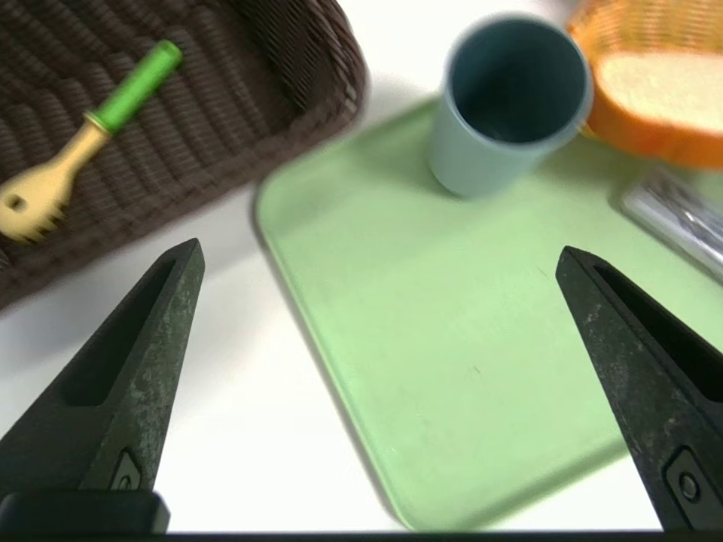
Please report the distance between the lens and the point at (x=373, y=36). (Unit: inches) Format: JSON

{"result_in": 14.2}

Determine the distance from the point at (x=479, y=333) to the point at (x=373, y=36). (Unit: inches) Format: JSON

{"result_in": 9.1}

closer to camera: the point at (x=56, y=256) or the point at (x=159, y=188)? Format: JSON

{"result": "point at (x=56, y=256)"}

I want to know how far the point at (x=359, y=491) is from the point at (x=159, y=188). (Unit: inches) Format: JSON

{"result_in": 9.7}

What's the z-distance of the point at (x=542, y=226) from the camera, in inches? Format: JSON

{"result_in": 13.4}

